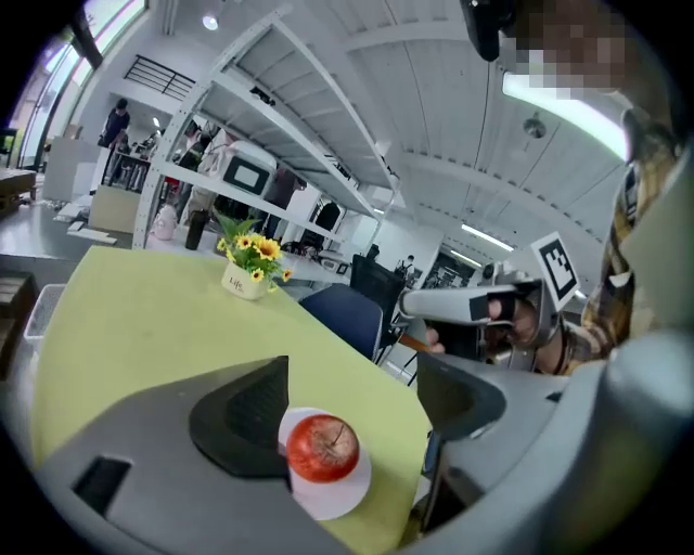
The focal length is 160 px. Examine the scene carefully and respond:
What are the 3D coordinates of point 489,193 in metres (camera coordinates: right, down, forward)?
(2.298, -1.391, 2.044)

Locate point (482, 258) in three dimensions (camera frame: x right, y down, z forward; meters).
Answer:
(3.929, -0.567, 4.112)

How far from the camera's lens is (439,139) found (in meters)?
1.676

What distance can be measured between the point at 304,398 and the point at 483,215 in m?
4.060

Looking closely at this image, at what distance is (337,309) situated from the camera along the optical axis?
77.3 cm

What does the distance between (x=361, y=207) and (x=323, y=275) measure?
82.2cm

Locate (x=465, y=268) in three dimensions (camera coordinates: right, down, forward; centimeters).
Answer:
(341.8, -27.2, 427.4)

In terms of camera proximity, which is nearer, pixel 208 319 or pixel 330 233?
pixel 208 319

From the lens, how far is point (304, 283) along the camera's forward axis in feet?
7.668

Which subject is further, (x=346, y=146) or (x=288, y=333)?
(x=346, y=146)

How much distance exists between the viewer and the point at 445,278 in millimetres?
4526

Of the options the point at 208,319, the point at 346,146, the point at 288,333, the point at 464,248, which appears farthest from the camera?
the point at 464,248

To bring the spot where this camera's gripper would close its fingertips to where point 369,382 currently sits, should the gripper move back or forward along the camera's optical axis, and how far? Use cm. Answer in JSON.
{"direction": "forward", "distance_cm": 22.5}

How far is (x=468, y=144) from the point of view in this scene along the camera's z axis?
1.468 metres

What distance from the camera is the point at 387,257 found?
16.209 ft

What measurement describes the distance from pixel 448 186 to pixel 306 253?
112.31 inches

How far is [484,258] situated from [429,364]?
18.581 ft

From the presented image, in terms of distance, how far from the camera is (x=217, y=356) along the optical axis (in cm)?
21.5

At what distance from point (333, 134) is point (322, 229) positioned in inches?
35.58

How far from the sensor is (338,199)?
1796 millimetres

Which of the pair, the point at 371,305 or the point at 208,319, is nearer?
the point at 208,319

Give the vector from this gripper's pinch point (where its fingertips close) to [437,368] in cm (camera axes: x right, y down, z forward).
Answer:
(3.3, -1.0, -4.3)

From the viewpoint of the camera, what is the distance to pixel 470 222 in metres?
3.370

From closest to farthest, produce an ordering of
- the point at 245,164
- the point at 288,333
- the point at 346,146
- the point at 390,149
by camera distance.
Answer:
the point at 288,333
the point at 245,164
the point at 346,146
the point at 390,149

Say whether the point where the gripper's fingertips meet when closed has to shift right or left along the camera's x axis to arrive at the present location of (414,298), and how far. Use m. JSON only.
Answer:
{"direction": "right", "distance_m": 0.049}

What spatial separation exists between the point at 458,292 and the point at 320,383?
283mm

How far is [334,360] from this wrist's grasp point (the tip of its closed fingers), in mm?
288
